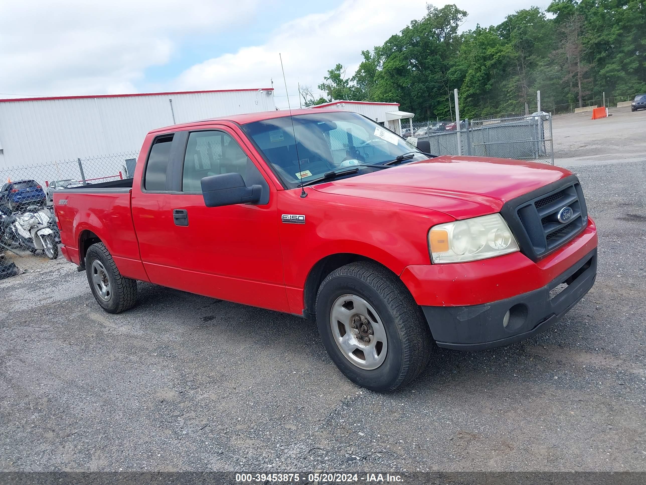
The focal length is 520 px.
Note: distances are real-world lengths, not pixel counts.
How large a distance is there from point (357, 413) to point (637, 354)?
1987 millimetres

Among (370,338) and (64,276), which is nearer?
(370,338)

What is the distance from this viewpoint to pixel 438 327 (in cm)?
303

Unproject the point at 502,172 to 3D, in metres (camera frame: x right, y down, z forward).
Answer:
(1.24, -0.48, 3.57)

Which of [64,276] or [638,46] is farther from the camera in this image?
[638,46]

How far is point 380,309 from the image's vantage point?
10.5 feet

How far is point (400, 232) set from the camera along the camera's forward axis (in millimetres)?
3057

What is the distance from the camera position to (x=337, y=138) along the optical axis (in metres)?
4.35

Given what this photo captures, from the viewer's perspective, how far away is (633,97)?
62938mm

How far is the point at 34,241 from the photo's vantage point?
1073 centimetres

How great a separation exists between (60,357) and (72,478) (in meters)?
2.20

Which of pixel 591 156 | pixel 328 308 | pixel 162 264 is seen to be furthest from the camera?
pixel 591 156

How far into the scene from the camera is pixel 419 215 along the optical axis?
9.77ft

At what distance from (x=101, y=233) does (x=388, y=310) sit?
381cm

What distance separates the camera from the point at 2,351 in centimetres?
529

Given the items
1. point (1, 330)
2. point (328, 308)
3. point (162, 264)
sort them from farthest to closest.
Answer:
1. point (1, 330)
2. point (162, 264)
3. point (328, 308)

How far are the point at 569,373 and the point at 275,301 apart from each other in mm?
2120

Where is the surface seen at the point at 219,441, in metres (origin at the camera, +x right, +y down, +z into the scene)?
(-0.64, 1.23, 3.20)

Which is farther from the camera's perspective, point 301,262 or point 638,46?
point 638,46

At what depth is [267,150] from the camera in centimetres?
402

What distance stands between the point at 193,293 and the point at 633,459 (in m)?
3.71

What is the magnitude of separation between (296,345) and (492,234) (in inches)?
85.8

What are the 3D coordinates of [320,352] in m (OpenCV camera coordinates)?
(-0.02, 0.92, 4.32)
